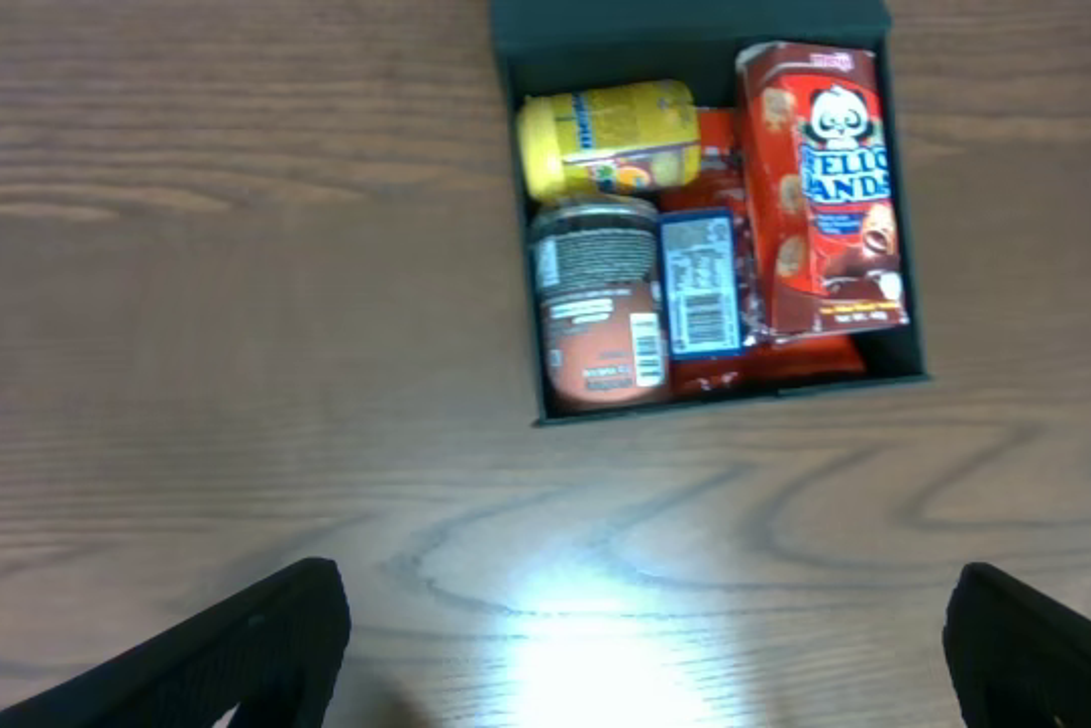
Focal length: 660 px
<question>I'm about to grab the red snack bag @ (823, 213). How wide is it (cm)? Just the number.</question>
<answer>7</answer>
